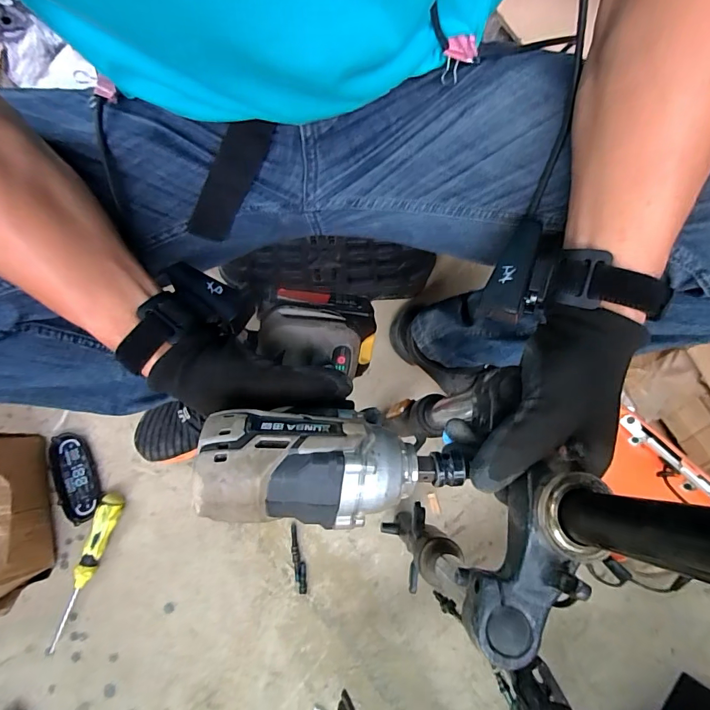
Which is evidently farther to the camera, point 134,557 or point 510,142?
point 134,557

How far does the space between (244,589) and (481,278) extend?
578 mm

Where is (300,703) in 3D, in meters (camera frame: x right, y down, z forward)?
(-0.073, 0.462, 0.550)

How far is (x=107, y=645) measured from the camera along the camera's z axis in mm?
564

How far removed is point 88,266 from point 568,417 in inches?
12.36

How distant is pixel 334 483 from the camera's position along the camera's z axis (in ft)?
0.745

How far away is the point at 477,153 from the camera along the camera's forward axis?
0.326 metres

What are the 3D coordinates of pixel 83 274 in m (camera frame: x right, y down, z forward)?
(-0.175, -0.052, 0.268)

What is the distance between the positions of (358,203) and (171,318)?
0.610ft

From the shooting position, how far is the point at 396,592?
1.891 feet

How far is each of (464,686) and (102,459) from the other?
60.0 cm

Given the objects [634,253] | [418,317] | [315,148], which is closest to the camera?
[634,253]

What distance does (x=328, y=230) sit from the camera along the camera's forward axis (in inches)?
15.87

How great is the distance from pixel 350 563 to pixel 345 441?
0.428m

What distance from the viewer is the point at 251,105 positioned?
0.258 meters

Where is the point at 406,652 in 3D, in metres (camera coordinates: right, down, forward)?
(0.071, 0.407, 0.569)

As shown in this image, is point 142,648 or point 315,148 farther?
point 142,648

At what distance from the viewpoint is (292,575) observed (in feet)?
1.912

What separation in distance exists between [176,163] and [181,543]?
0.514 m

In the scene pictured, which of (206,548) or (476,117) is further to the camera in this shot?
(206,548)

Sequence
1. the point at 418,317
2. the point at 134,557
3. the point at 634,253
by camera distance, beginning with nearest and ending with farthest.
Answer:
1. the point at 634,253
2. the point at 418,317
3. the point at 134,557

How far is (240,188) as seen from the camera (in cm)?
34.5

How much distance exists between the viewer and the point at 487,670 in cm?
55.7
